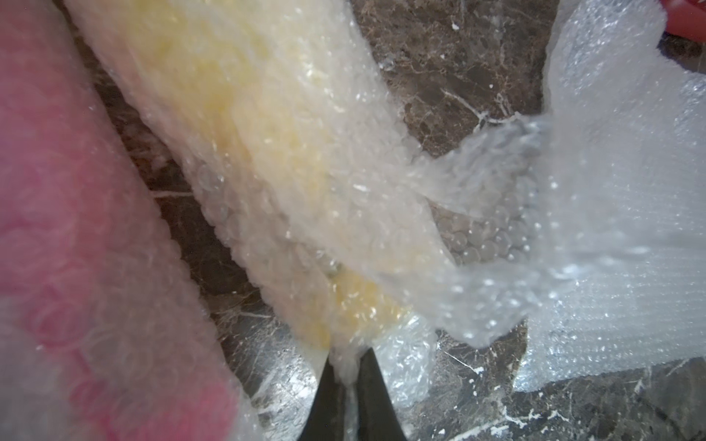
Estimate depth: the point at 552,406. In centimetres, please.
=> 22.8 centimeters.
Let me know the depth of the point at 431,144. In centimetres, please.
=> 19.6 centimeters.
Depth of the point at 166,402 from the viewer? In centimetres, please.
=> 8.0 centimeters.
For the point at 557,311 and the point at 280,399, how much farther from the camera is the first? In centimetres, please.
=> 8.1 centimeters.
